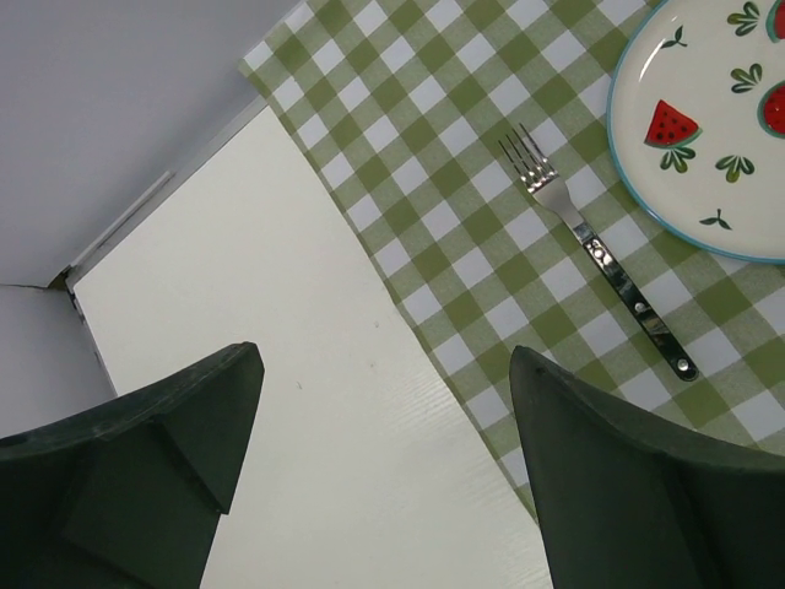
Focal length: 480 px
> What side-to-side motion aligns the claw with the fork at column 543, row 183?
right: 4.4 inches
> Which way, and how far, should the hand shift sideways to be centered on the plate at column 696, row 101?
right: 8.1 inches
> How far does the hand have to reach forward to get level with the fork at column 543, row 183?
about 8.4 inches
> What advance is still needed to bring the fingertips level with the plate at column 696, row 101?
about 9.0 inches
